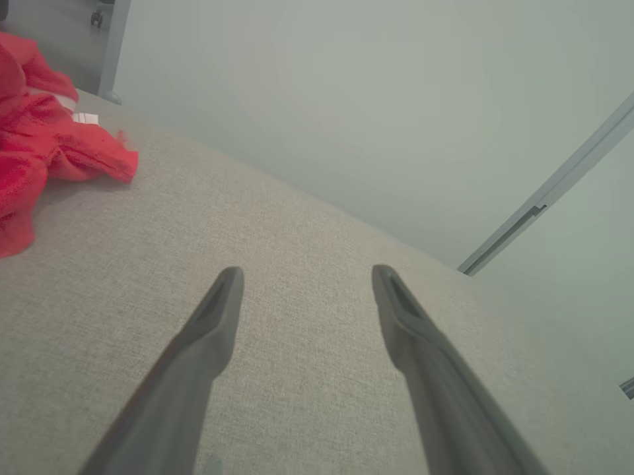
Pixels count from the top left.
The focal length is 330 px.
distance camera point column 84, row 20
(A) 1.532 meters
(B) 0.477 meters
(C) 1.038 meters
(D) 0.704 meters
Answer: (A) 1.532 meters
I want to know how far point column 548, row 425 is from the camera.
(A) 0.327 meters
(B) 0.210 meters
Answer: (A) 0.327 meters
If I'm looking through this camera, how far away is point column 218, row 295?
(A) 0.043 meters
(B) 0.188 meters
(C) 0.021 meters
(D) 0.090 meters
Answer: (D) 0.090 meters
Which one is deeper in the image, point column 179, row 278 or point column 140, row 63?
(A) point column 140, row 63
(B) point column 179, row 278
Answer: (A) point column 140, row 63
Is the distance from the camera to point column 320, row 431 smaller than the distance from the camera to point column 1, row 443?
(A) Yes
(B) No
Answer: (B) No
